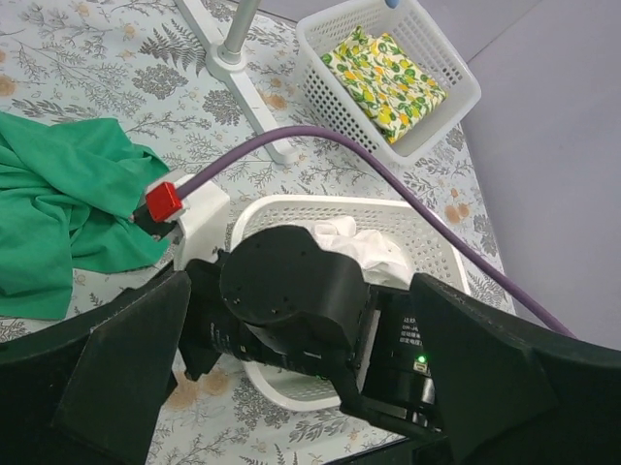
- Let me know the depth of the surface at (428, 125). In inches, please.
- 27.3 inches
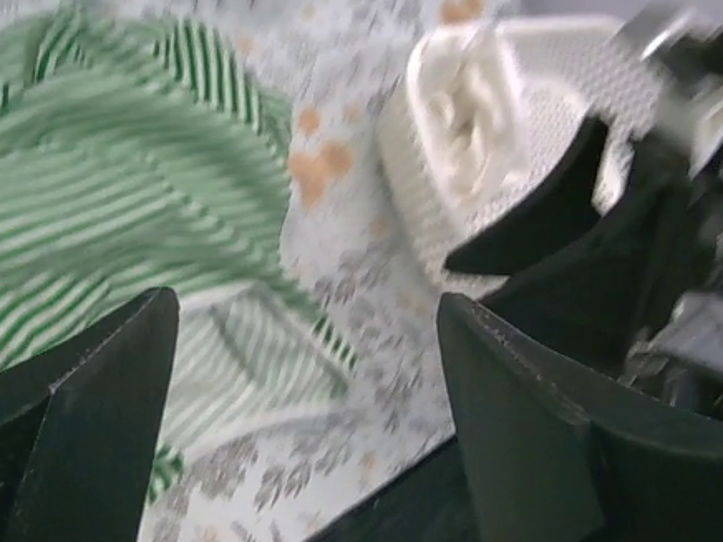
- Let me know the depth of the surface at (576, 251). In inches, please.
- 12.0 inches
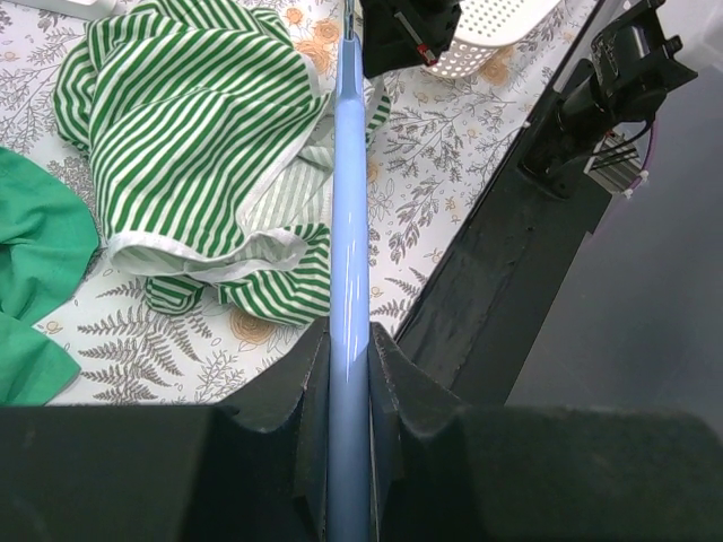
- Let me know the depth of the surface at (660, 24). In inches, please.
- 15.1 inches
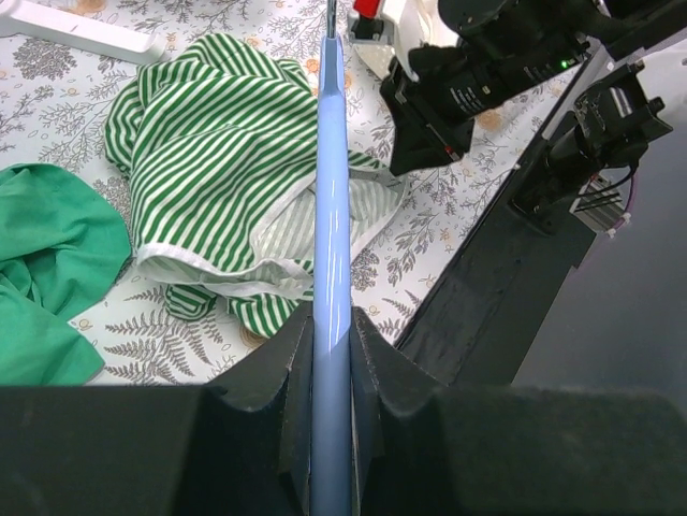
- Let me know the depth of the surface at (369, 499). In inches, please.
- 2.9 inches
